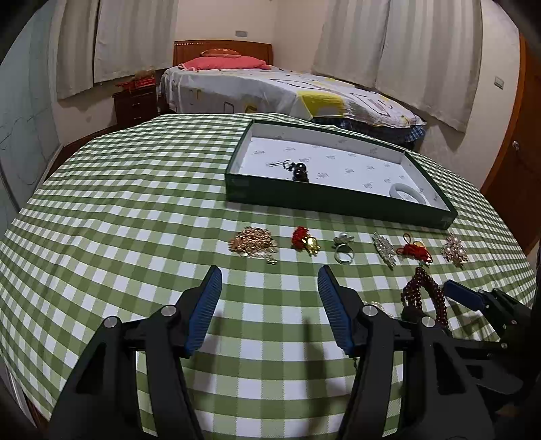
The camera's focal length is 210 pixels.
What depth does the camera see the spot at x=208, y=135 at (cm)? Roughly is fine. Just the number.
37
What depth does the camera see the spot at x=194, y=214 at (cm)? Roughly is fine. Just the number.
21
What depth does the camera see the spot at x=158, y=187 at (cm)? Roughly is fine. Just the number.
24
